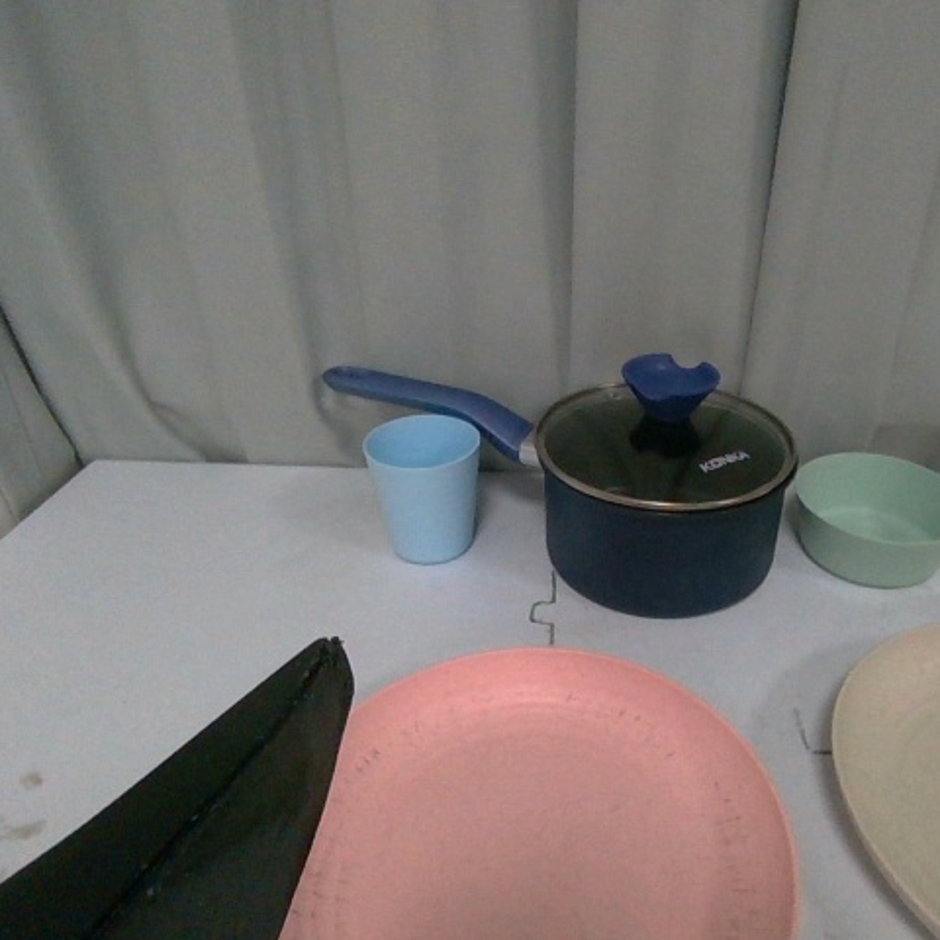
Input: In gripper-forward terms, how far away is the round beige-cream plate located at [884, 723] from the tips?
Output: approx. 213 millimeters
Input: distance gripper fingertips→the pink plate located at [535, 794]?
Output: approx. 316 millimeters
Input: Quick one: lateral offset from the jaws to the round beige-cream plate located at [884, 723]?
Output: 151 millimeters to the right
Input: Compute the up-down displacement of the round beige-cream plate located at [884, 723] from the gripper's pointing axis in the gripper's own frame.
Output: 245 millimeters down
